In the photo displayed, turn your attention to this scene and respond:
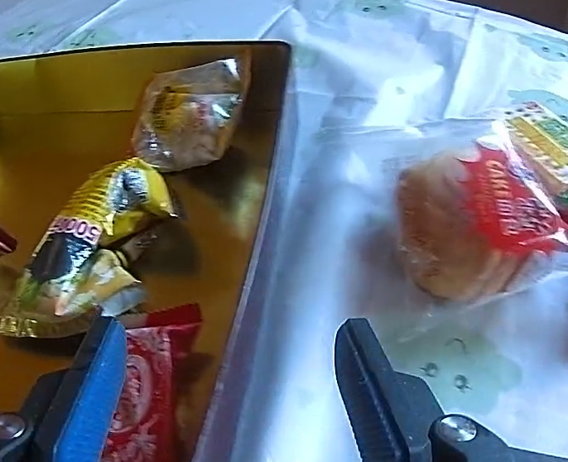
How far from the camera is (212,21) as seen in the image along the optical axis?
424 mm

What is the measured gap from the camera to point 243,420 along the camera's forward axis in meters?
0.191

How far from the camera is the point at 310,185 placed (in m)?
0.278

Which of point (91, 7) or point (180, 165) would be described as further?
point (91, 7)

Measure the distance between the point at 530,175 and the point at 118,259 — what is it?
0.639 ft

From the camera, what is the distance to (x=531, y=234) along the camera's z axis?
19.8 cm

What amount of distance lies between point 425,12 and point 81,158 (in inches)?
12.41

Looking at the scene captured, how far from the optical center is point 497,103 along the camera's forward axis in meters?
0.328

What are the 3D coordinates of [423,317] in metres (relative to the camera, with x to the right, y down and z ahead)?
(0.064, 0.040, 0.226)

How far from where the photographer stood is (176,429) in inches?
6.92

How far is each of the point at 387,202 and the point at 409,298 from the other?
5.9cm

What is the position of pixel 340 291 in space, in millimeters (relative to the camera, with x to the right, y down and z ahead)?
(26, 28, 233)

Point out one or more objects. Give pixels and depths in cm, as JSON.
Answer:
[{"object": "red wafer packet", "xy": [150, 387], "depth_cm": 18.2}, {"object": "wrapped bun", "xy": [464, 229], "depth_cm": 20.3}]

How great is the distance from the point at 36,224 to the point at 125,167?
0.078 meters

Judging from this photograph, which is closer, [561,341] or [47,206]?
[561,341]

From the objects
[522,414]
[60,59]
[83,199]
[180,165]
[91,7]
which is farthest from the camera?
[91,7]

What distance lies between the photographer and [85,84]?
0.326 m

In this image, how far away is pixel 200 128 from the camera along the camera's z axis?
0.883 ft
